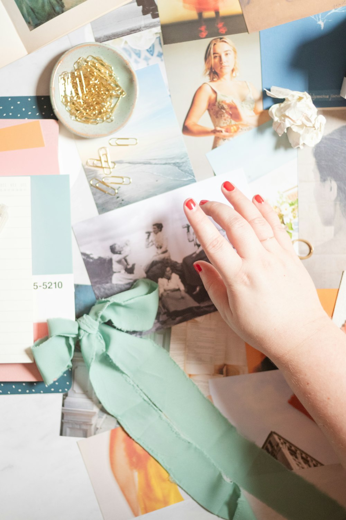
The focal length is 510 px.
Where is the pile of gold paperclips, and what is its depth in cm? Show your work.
Position in the image: (90, 91)
Edge pixels: (83, 58), (97, 123)
Span in the image = sqrt((97 - 83)**2 + (123 - 58)**2) = 66 px
Physical span ~ 6.6 cm
Distance from the camera = focal length * physical span / span in the image = 510 * 6.6 / 66 = 51.0 cm
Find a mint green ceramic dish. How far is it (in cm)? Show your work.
Position in the image: (123, 81)
Edge pixels: (91, 42), (99, 137)
Span in the image = sqrt((99 - 91)**2 + (137 - 42)**2) = 95 px
Physical span ~ 9.3 cm
Distance from the camera = focal length * physical span / span in the image = 510 * 9.3 / 95 = 49.9 cm
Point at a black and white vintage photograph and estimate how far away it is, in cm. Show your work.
Position in the image: (151, 250)
Edge pixels: (86, 265), (221, 232)
Span in the image = sqrt((221 - 86)**2 + (265 - 232)**2) = 139 px
Physical span ~ 14.2 cm
Distance from the camera = focal length * physical span / span in the image = 510 * 14.2 / 139 = 52.1 cm
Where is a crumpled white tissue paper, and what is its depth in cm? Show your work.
Position in the image: (296, 117)
Edge pixels: (272, 87), (316, 143)
Span in the image = sqrt((316 - 272)**2 + (143 - 87)**2) = 71 px
Physical span ~ 7.0 cm
Distance from the camera = focal length * physical span / span in the image = 510 * 7.0 / 71 = 50.3 cm
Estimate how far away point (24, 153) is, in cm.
50.8
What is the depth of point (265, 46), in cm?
50.6
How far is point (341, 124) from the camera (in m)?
0.517
